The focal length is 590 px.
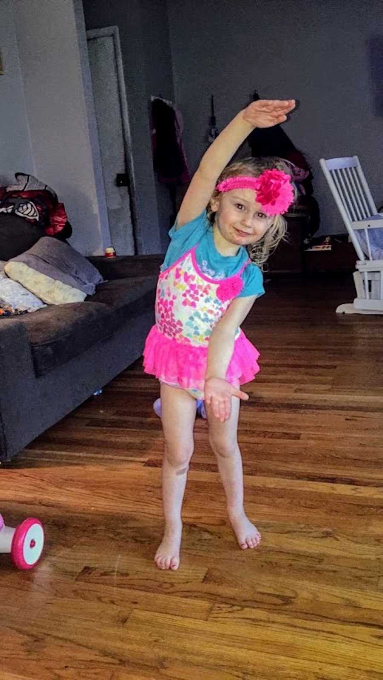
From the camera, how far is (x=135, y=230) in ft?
17.8

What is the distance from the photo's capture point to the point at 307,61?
5633 mm

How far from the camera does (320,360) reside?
3131 millimetres

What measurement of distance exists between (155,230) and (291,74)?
201cm

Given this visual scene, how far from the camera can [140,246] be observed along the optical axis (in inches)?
216

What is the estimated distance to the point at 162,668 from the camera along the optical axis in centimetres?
121

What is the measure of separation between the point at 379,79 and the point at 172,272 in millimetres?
4945

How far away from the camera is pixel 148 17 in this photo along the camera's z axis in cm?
536

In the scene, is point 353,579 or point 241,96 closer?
point 353,579

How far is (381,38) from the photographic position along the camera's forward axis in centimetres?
538

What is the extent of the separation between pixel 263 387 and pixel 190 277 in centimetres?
149

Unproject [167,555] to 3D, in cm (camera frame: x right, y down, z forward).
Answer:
(-6, 56, 154)

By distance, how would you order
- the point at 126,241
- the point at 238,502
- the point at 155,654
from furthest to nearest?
the point at 126,241
the point at 238,502
the point at 155,654

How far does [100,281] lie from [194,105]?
3.44 meters

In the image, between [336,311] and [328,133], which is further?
[328,133]

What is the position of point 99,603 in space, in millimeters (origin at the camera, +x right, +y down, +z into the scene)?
(-220, 632, 1415)

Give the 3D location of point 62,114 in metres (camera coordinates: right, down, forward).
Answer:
(-0.86, -1.49, 3.91)

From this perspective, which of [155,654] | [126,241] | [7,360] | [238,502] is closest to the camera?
[155,654]

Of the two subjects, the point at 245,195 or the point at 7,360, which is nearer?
the point at 245,195

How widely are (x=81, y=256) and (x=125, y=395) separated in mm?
868

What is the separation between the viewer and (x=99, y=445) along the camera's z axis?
7.54ft

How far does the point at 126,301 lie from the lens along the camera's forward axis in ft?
9.55

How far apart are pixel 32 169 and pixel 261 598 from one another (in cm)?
337
